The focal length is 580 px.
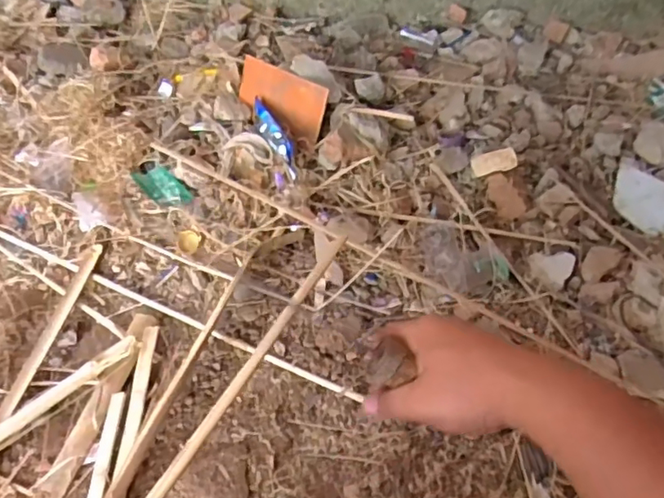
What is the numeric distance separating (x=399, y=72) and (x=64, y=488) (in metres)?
0.953

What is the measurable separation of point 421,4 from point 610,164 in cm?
58.8

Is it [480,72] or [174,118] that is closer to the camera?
[174,118]

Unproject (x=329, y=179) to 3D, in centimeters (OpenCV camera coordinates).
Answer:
(-0.4, -12.5, 103.1)

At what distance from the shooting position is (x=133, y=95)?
118.5cm

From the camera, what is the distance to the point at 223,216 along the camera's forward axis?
101.0 cm

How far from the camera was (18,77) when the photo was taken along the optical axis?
1.223 meters

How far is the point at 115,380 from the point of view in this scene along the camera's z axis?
856 mm

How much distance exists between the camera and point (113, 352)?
0.845 m

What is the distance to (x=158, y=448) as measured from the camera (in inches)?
31.17

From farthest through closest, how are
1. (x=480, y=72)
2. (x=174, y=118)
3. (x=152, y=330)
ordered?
1. (x=480, y=72)
2. (x=174, y=118)
3. (x=152, y=330)

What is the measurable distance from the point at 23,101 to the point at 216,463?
855mm

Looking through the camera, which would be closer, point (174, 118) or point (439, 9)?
point (174, 118)

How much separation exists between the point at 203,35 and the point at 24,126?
44.8cm

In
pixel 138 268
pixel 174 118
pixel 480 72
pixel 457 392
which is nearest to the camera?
pixel 457 392

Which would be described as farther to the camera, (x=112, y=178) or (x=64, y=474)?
(x=112, y=178)

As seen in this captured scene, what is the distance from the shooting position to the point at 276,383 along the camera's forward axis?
86.1cm

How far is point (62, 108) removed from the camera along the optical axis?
3.708 ft

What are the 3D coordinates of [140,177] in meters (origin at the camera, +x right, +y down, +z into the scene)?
(-0.342, -0.128, 1.038)

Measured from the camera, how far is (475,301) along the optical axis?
925mm

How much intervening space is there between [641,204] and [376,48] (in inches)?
26.67

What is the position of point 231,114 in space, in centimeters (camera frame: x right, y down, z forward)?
(-19.3, -25.9, 111.2)

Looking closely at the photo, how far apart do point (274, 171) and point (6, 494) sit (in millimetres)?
638
